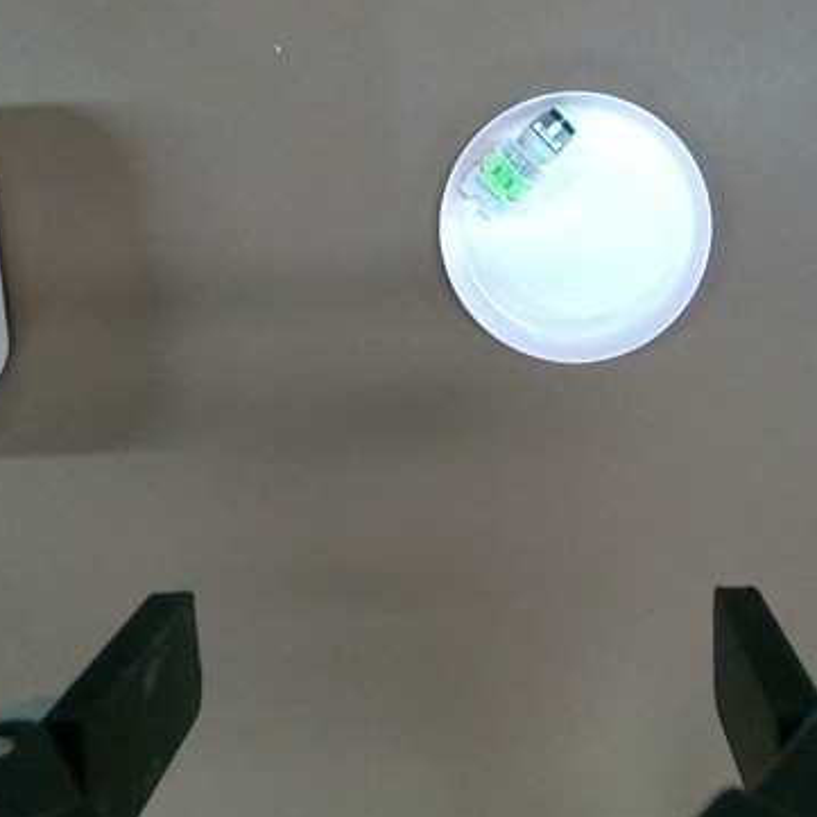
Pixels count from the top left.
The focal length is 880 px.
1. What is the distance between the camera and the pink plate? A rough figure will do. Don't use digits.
Sixty-one centimetres.
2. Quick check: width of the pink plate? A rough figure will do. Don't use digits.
Nineteen centimetres.
